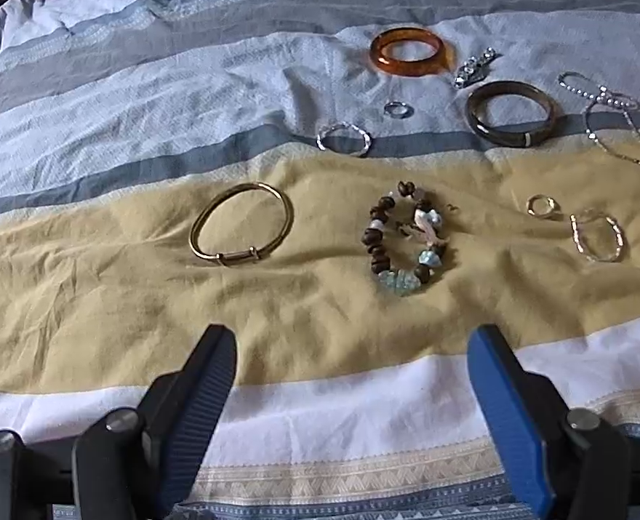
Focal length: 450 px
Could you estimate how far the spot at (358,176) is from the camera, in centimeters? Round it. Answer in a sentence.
Relative to the camera, the spot at (358,176) sits at a depth of 30 cm.
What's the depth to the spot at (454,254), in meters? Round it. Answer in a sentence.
The depth of the spot at (454,254) is 0.25 m.
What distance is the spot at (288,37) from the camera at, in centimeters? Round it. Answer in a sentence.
The spot at (288,37) has a depth from the camera of 43 cm.
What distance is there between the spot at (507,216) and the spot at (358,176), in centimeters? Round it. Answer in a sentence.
The spot at (507,216) and the spot at (358,176) are 10 cm apart.
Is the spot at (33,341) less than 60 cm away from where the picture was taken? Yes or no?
Yes.
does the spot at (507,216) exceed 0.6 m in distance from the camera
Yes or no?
No.
